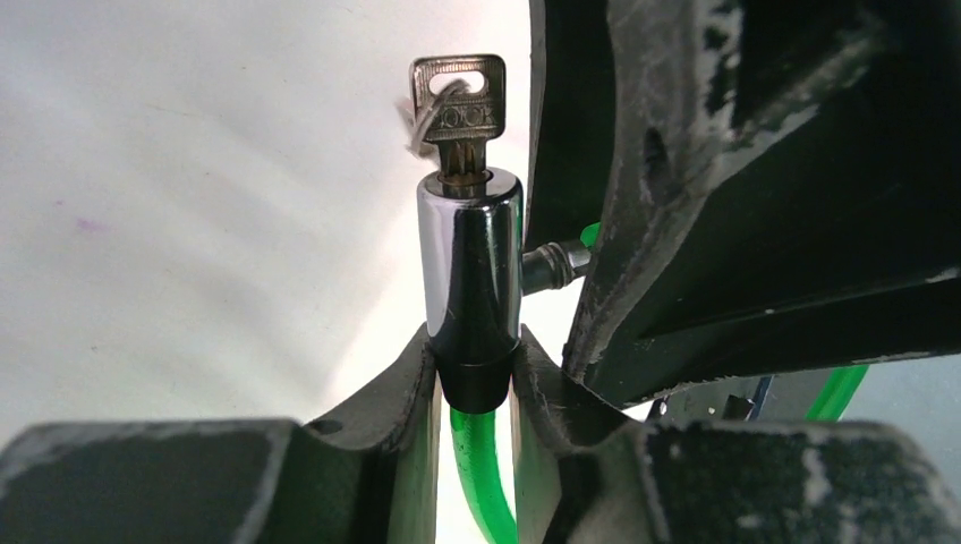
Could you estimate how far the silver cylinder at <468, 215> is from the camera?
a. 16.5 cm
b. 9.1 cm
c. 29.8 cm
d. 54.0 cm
b
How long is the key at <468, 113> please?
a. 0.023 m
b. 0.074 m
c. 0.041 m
a
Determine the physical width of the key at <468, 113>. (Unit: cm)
1.4 cm
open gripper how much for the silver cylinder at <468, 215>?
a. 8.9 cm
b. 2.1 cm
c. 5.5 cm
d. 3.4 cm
b
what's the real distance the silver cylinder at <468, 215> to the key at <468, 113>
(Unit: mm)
18 mm
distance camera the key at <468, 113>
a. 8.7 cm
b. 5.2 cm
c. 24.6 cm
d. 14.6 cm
a
